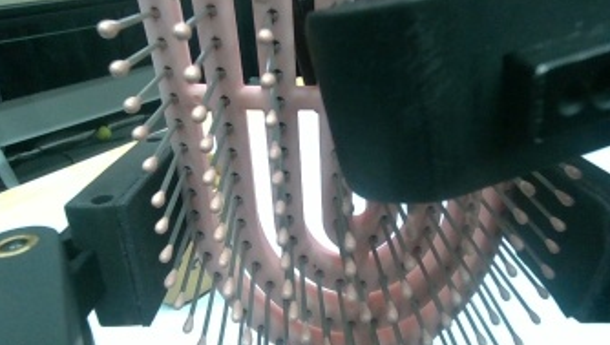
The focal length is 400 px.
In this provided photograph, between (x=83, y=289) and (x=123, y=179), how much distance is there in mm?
23

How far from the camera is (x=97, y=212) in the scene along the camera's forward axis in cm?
7.7

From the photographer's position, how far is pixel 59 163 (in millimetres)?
1804

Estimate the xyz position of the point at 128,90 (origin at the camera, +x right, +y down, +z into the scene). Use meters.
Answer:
(-0.738, -0.345, 1.714)

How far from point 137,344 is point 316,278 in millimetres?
202

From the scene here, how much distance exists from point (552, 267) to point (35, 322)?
0.10 meters

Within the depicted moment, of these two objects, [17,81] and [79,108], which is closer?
[17,81]

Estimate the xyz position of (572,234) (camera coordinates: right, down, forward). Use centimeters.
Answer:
(5.5, 1.3, 7.8)

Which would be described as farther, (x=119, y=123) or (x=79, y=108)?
(x=119, y=123)

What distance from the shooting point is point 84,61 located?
5.156 feet

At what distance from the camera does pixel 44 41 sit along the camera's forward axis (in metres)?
1.46

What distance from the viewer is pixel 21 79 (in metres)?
1.45

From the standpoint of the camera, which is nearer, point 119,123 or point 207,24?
point 207,24

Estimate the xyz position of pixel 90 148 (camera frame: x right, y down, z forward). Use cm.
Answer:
(-100.8, -11.1, 192.5)

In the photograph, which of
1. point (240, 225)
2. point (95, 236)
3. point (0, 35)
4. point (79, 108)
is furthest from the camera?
point (79, 108)

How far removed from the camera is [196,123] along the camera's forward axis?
89mm

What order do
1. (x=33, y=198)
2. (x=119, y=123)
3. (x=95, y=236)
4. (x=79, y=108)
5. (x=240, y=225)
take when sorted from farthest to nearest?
(x=119, y=123) > (x=79, y=108) > (x=33, y=198) > (x=240, y=225) > (x=95, y=236)

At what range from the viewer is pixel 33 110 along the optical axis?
149.4 centimetres

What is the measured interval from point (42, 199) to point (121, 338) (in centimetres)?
23.5

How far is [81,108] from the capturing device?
1610 millimetres

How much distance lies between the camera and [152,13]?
80mm

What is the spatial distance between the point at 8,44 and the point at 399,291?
1707 millimetres

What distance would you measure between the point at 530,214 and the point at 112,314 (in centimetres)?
9.4
